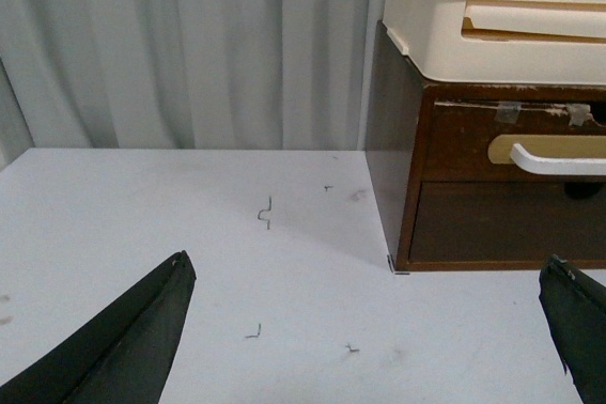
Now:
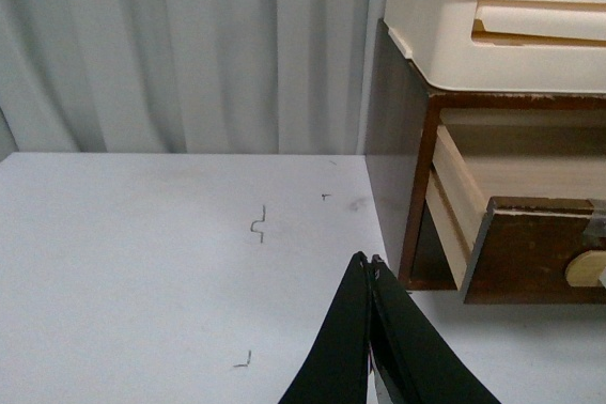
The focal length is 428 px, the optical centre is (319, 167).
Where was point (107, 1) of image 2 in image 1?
[123, 4]
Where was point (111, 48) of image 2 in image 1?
[126, 48]
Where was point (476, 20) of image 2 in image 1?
[465, 18]
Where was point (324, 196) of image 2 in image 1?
[326, 187]
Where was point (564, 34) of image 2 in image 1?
[545, 30]
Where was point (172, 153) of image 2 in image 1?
[181, 148]
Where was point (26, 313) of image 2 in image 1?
[50, 292]
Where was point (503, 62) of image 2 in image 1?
[491, 56]
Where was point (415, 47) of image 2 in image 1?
[411, 44]
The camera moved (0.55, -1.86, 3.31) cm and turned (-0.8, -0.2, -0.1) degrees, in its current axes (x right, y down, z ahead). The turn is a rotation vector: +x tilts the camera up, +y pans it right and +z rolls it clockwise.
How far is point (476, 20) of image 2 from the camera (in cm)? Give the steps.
Match in image 1: (465, 18)
Lens distortion: small
Without the rotation = (465, 18) rotated by (0.8, 0.2, 0.1) degrees = (468, 11)
Parallax in y = 11 - 20 = -9 px, too small to triangulate
Depth by eye ≈ 30.8 cm
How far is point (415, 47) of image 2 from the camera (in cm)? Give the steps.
Match in image 1: (411, 44)
Lens distortion: small
Without the rotation = (411, 44) rotated by (0.8, 0.2, 0.1) degrees = (413, 38)
Parallax in y = 38 - 47 = -9 px, too small to triangulate
Depth by eye ≈ 37.4 cm
